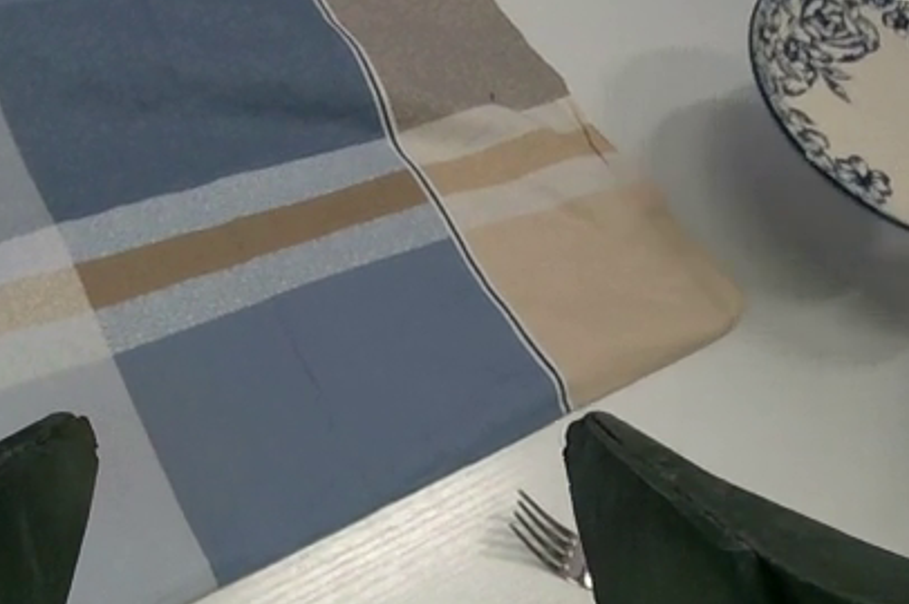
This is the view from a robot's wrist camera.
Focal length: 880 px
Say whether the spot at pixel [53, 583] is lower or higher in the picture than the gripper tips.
lower
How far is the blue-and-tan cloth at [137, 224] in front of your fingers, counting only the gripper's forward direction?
25.0 centimetres
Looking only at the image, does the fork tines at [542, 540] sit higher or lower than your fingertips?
lower
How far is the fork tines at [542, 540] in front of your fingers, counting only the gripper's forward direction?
10.9 centimetres
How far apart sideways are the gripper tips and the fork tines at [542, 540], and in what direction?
right 9.5 centimetres
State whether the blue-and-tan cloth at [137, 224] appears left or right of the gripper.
left
